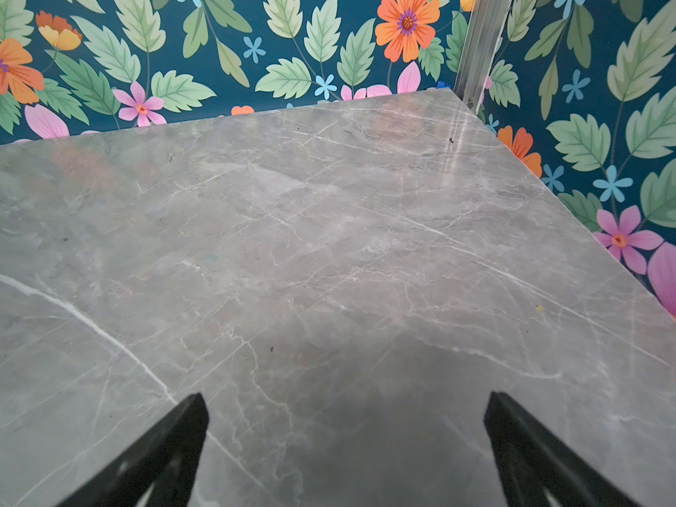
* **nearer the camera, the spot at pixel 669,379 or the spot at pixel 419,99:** The spot at pixel 669,379
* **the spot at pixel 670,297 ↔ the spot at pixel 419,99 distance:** 325 mm
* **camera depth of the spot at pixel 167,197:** 284 mm
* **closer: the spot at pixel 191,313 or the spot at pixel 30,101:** The spot at pixel 191,313
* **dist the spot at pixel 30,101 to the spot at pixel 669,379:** 663 mm
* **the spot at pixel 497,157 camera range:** 296 mm
